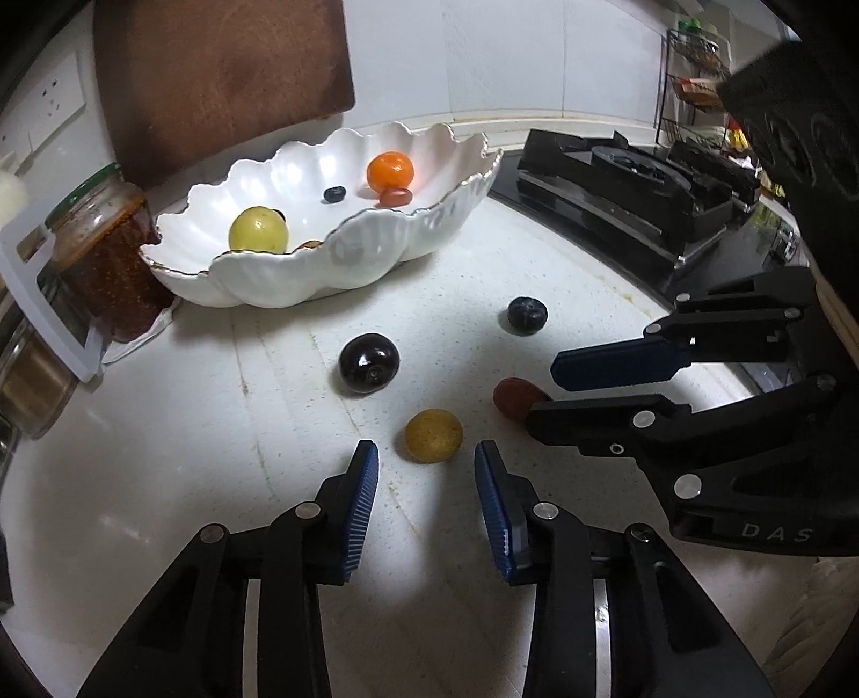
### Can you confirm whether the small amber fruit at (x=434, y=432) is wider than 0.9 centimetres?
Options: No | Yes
Yes

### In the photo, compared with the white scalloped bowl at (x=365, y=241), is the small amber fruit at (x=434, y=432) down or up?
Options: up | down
down

